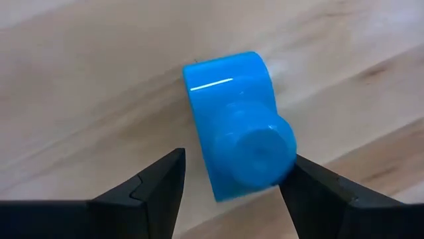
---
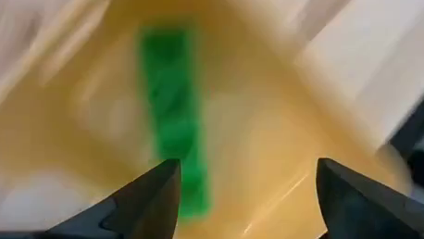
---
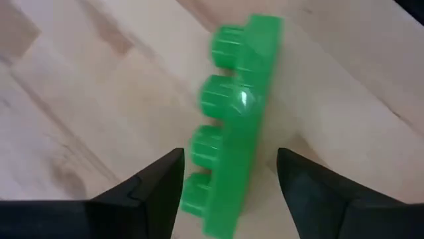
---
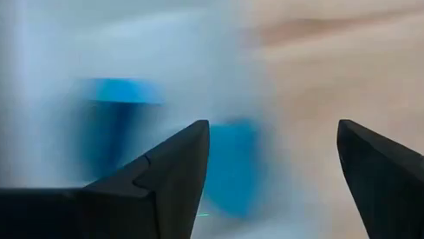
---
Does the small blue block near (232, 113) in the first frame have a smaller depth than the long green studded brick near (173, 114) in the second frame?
Yes.
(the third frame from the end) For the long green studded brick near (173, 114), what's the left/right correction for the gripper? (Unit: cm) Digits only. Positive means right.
-4.5
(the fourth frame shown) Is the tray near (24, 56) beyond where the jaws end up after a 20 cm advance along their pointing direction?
No.
